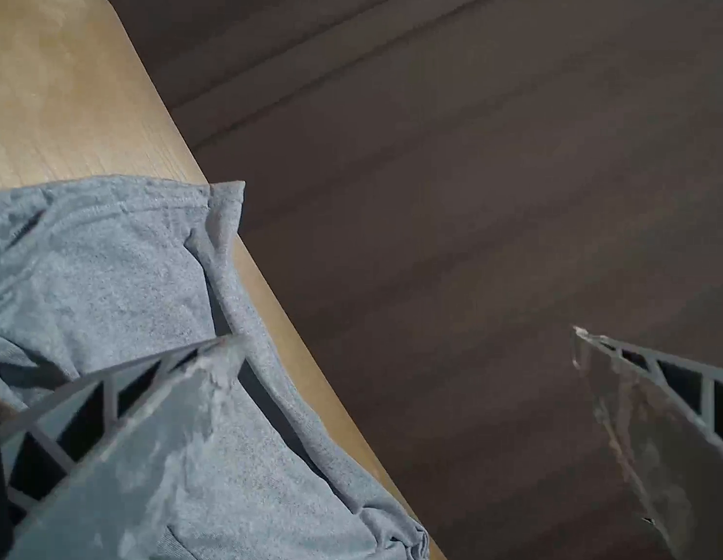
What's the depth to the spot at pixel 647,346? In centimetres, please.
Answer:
102.1
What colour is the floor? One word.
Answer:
Brown
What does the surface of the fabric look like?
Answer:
It has a fine, heathered, speckled texture with some wrinkles.
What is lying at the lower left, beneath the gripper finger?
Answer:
a piece of fabric or clothing
